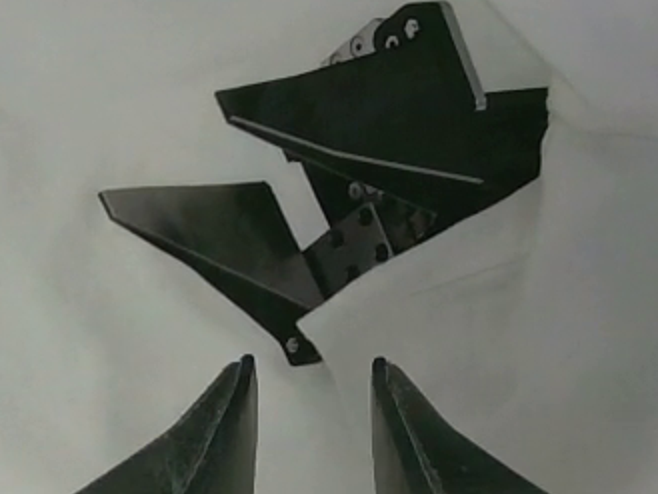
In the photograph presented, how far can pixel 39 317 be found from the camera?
0.170m

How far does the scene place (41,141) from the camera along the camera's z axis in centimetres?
16.0

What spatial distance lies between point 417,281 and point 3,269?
89mm

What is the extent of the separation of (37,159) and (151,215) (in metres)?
0.026

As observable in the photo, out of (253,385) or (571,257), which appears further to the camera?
(571,257)

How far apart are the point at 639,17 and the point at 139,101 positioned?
0.100 m

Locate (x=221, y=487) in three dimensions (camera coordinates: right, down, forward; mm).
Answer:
(-13, 29, 92)

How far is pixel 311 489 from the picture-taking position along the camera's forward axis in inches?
7.22

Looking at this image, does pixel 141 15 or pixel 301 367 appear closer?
pixel 141 15

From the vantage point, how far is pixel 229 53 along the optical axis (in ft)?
0.510

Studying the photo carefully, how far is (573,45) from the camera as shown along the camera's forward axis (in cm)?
15.6

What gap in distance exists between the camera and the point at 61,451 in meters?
0.180

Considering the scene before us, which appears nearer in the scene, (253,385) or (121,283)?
(253,385)

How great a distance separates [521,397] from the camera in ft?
0.583

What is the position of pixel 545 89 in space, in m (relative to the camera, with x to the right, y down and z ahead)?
(0.043, -0.032, 0.158)

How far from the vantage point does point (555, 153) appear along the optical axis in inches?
6.37

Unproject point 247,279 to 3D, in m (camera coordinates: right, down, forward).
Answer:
(-0.018, 0.007, 0.168)

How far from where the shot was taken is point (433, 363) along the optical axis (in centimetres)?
17.5

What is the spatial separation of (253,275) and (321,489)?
56mm

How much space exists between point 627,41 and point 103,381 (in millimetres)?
132
